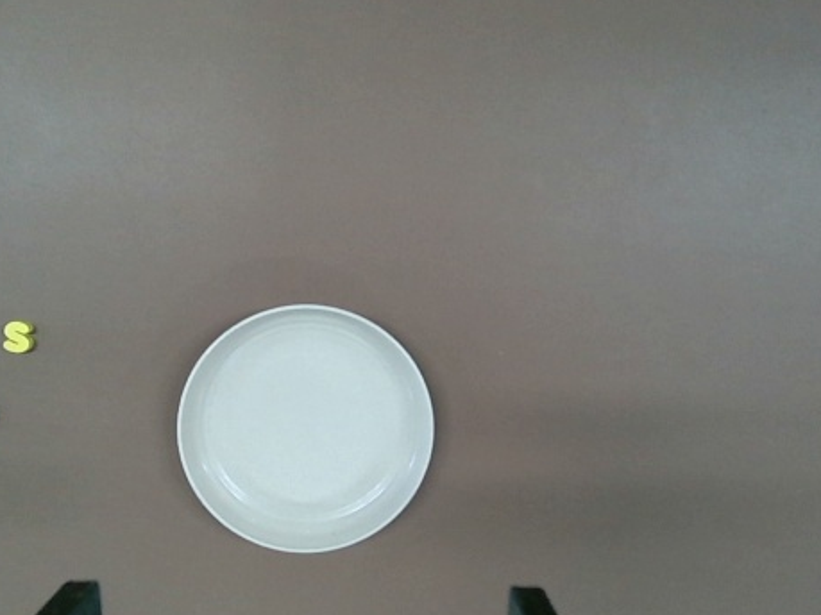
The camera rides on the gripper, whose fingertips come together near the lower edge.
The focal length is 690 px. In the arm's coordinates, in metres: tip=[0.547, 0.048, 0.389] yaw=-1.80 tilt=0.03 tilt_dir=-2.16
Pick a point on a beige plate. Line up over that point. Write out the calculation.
Beige plate: at (306, 428)
Going straight down, the gripper lands at: (324, 363)
Error right in the image ≈ -0.015 m
Error up in the image ≈ -0.053 m
Image right, in the arm's axes = (cos(yaw), sin(yaw)) = (cos(-1.80), sin(-1.80)) = (-0.227, -0.974)
Image up, in the arm's axes = (-sin(yaw), cos(yaw)) = (0.974, -0.227)
Move = error right × image right + error up × image up = -0.015 × (-0.227, -0.974) + (-0.053) × (0.974, -0.227) = (-0.048, 0.027) m
Target = tip + move = (0.547, 0.048) + (-0.048, 0.027) = (0.499, 0.075) m
Distance to move = √((-0.048)² + 0.027²) = 0.055 m
Lined up before the move (within 0.02 m)? 0.055 ≥ 0.02, so no
